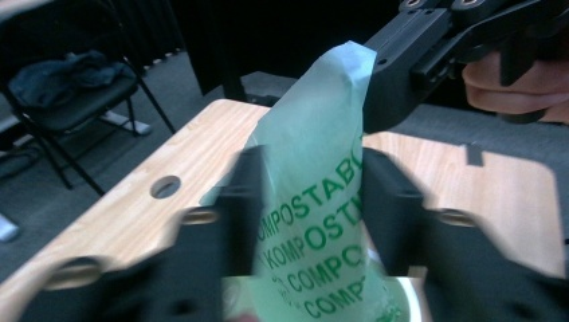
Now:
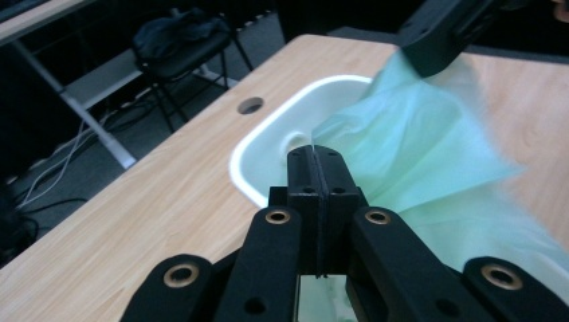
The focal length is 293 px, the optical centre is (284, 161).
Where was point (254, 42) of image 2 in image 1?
[164, 81]
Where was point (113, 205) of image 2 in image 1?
out of view
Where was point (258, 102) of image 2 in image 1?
[174, 180]
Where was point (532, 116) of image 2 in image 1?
[434, 195]
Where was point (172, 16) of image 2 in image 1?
[64, 59]
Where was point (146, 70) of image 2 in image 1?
[29, 122]
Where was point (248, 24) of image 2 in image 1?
[157, 62]
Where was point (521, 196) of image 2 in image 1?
hidden
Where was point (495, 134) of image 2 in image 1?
hidden
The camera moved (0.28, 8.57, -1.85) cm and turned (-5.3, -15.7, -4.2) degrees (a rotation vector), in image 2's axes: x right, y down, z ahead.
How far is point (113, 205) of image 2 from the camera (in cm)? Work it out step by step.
Match in image 1: out of view, so can't triangulate
Estimated depth ≈ 43.8 cm
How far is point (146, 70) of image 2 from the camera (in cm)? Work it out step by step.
Match in image 1: (29, 122)
Lens distortion: small
Corrected for the turn = (29, 122) rotated by (5.3, 15.7, 4.2) degrees = (146, 90)
Disparity in y = 90 − 70 = 20 px
Pixels from centre = 90 − 161 = -71 px
Depth = (focal length × move down − pixels from centre × move ahead) ÷ disparity = (293 × 8.57 − (-71) × (-1.85)) ÷ 20 = (2511.01 − 131.35) ÷ 20 = 2379.66 ÷ 20 = 119.0 cm
